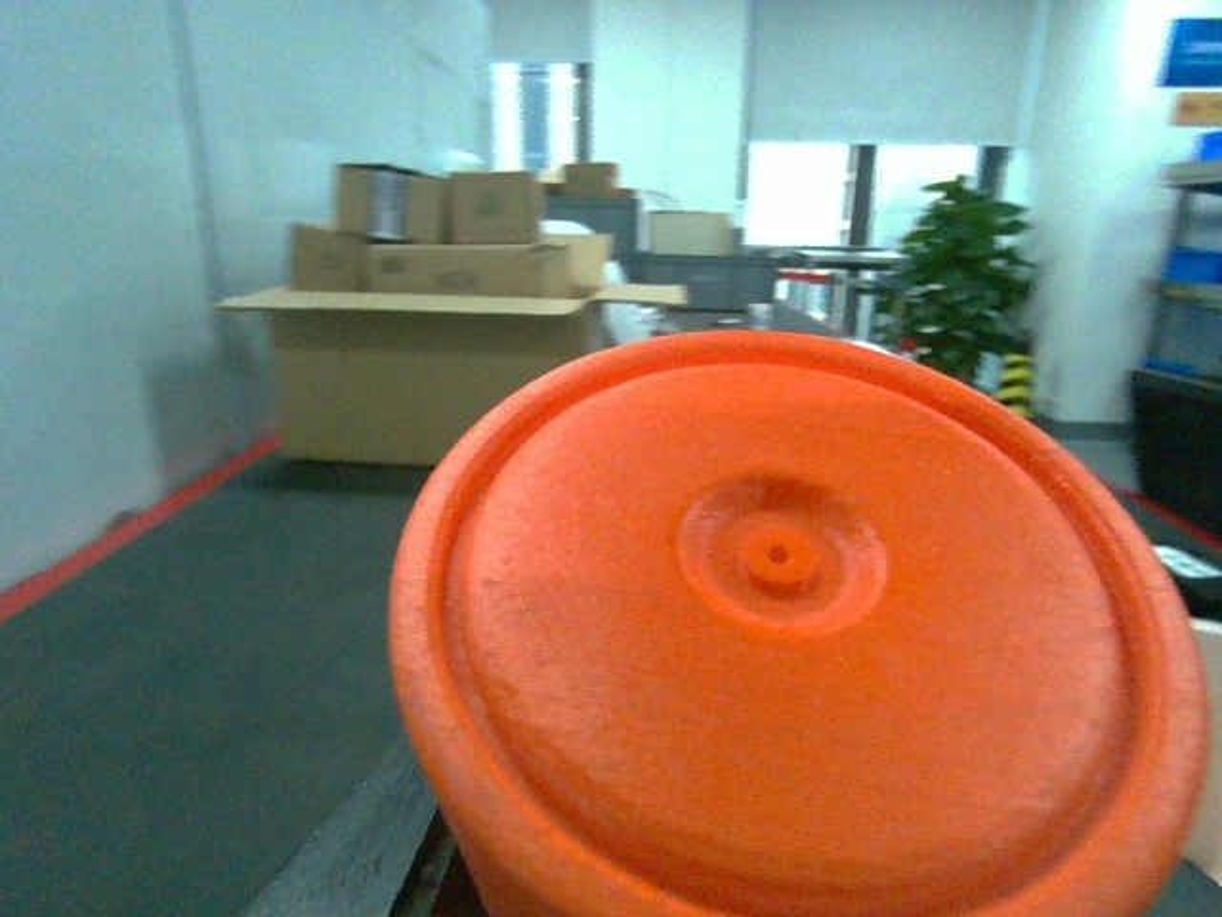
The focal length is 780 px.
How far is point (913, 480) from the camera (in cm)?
7.0
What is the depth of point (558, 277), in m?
1.16
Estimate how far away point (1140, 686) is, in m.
0.06
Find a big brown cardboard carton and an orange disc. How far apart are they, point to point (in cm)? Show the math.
Big brown cardboard carton: pixel (493, 205), depth ≈ 110.3 cm
Orange disc: pixel (770, 629), depth ≈ 6.7 cm
Difference in the image plane ≈ 45.2 cm
Depth difference = 110.3 − 6.7 = 103.6 cm
Straight-line distance = √(difference in the image plane² + depth difference²) = √(45.2² + 103.6²) = 113.0 cm
